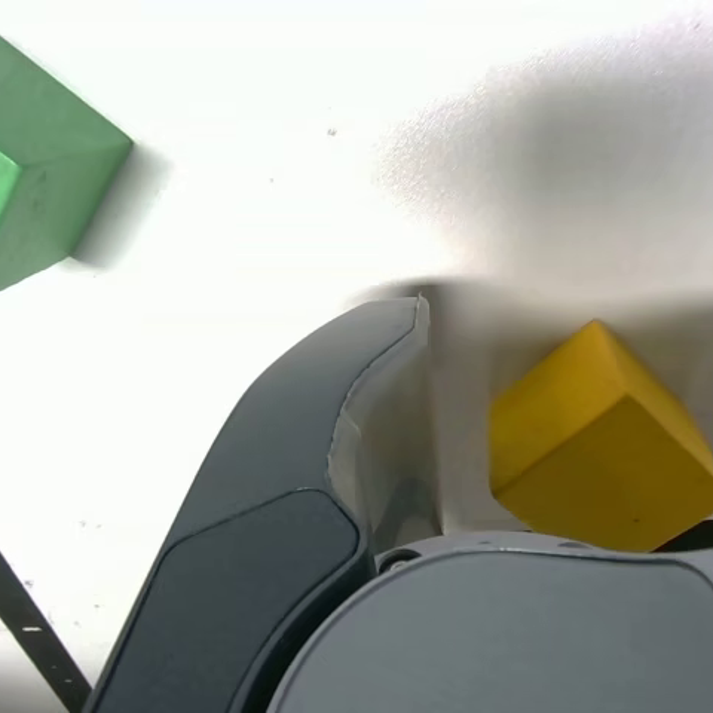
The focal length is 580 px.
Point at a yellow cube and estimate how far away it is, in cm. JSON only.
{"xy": [602, 461], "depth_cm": 12.3}
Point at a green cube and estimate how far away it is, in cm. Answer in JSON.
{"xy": [37, 159], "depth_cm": 11.2}
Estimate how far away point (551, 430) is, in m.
0.129
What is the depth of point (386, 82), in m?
0.131
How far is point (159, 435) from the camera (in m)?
0.185
